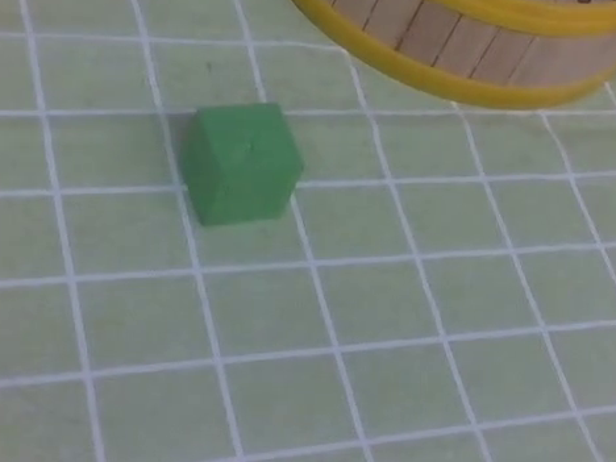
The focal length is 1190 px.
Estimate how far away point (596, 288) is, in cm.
55.8
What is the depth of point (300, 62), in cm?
56.7
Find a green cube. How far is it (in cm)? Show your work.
Location: (238, 161)
Edges: (180, 171), (300, 155)
Size in the image = sqrt((300 - 180)^2 + (171 - 155)^2) = 121 px
True size ≈ 5.1 cm
Depth = focal length * true size / size in the image = 1190 * 5.1 / 121 = 50.2 cm
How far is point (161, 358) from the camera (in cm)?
45.3
